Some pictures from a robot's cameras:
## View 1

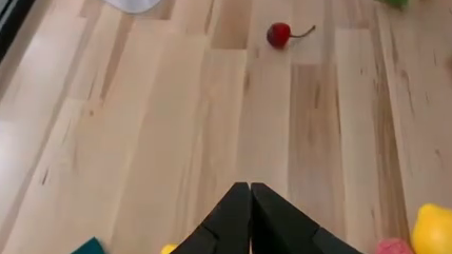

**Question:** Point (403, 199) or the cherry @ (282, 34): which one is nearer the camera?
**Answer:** Point (403, 199).

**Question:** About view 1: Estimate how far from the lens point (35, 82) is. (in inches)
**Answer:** Around 14.1 inches.

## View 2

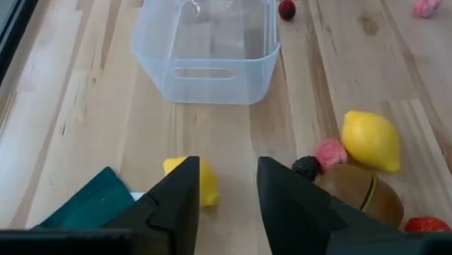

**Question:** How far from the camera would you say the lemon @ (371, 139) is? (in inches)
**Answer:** Around 10.5 inches.

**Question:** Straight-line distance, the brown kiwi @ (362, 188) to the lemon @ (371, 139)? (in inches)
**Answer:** Around 2.0 inches.

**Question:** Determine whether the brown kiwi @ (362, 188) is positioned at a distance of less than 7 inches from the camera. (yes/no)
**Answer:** No.

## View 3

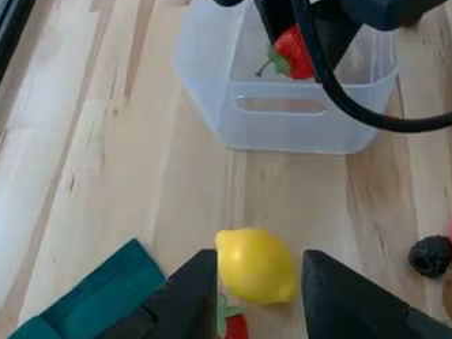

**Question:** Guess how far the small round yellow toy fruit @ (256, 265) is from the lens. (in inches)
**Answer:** Around 10.1 inches.

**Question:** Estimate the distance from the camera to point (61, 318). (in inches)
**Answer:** Around 11.4 inches.

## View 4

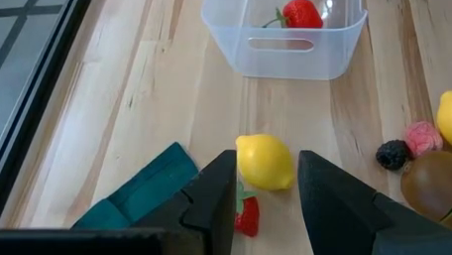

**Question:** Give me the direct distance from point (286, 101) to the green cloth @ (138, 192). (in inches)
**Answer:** Around 6.5 inches.

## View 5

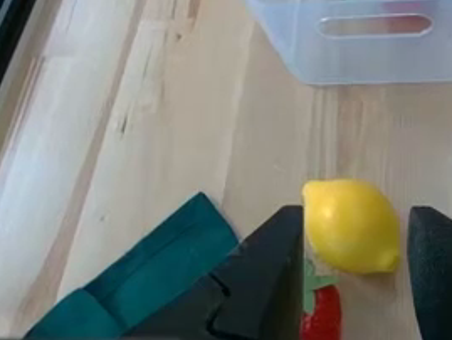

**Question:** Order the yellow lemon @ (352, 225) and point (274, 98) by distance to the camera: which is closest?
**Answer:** The yellow lemon @ (352, 225).

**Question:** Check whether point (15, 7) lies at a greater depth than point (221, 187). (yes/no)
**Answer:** Yes.

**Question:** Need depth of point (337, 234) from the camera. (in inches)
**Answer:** Around 10.1 inches.

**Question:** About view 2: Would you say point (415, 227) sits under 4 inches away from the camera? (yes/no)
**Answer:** No.

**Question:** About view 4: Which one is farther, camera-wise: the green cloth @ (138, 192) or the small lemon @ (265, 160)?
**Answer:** The green cloth.

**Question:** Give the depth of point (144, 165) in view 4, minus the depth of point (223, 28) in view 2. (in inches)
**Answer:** -2.6 inches.

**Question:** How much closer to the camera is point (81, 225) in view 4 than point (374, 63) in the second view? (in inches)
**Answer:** 1.9 inches.

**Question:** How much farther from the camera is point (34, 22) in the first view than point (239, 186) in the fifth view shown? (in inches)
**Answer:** 3.4 inches.

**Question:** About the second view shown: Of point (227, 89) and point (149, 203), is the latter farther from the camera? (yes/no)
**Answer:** No.

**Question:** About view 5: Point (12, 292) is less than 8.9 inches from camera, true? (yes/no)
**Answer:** No.

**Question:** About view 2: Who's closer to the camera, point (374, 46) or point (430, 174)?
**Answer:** Point (430, 174).

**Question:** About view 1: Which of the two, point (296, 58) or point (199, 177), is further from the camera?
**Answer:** Point (296, 58).

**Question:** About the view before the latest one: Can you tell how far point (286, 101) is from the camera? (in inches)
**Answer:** Around 12.4 inches.

